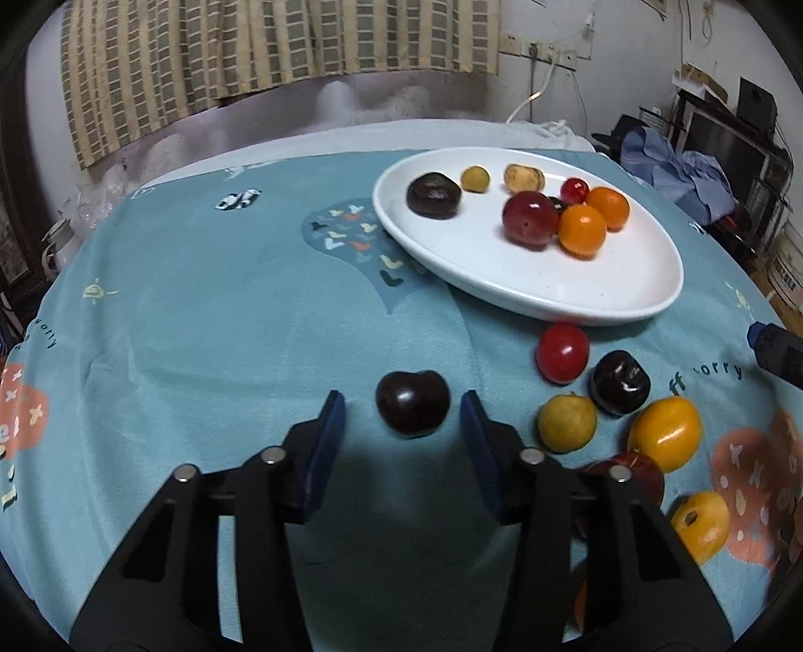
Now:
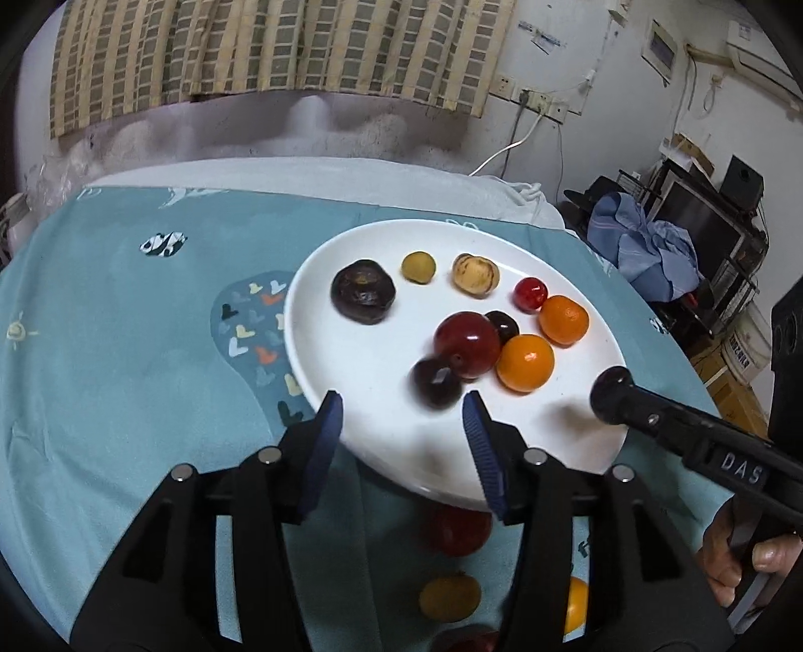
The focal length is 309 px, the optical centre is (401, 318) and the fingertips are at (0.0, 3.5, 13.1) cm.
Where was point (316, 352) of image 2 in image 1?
[408, 232]
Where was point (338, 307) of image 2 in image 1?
[415, 208]
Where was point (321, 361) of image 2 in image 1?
[413, 238]
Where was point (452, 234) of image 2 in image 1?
[498, 154]
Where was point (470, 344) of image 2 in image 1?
[533, 211]
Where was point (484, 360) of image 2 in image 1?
[547, 226]
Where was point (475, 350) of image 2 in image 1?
[538, 216]
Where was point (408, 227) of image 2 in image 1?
[460, 152]
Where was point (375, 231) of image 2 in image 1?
[433, 156]
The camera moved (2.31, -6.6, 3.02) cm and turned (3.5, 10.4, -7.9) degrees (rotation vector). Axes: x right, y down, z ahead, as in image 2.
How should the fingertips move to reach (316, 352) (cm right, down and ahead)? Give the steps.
Match in image 1: (408, 232)
Lens distortion: small
With the camera's turn undone = (408, 232) rotated by (-3.5, -10.4, 7.9) degrees = (362, 249)
Disparity in y = 249 − 352 = -103 px
Pixels from centre = 249 − 318 = -69 px
Depth = (focal length × move down − pixels from centre × move ahead) / disparity = (309 × (-6.6) − (-69) × 3.02) / (-103) = (-2039.4 − (-208.38)) / (-103) = -1831.02 / (-103) = 17.8 cm
Right of the camera ≈ -5.1 cm
Down from the camera ≈ 2.0 cm
From the fingertips = (right, down, depth) − fingertips = (-5.1, 2.0, 17.8) − (0.0, 3.5, 13.1) = (-5.1, -1.5, 4.7) cm
Would the fingertips close on that exact spot? no
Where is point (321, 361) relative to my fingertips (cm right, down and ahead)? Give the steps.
Match in image 1: (413, 238)
Lens distortion: small
With the camera's turn undone = (413, 238) rotated by (-3.5, -10.4, 7.9) degrees = (367, 256)
Disparity in y = 256 − 361 = -105 px
Pixels from centre = 256 − 318 = -62 px
Depth = (focal length × move down − pixels from centre × move ahead) / disparity = (309 × (-6.6) − (-62) × 3.02) / (-105) = (-2039.4 − (-187.24)) / (-105) = -1852.16 / (-105) = 17.6 cm
Right of the camera ≈ -4.7 cm
Down from the camera ≈ 2.6 cm
From the fingertips = (right, down, depth) − fingertips = (-4.7, 2.6, 17.6) − (0.0, 3.5, 13.1) = (-4.7, -0.9, 4.5) cm
Would the fingertips close on that exact spot? no
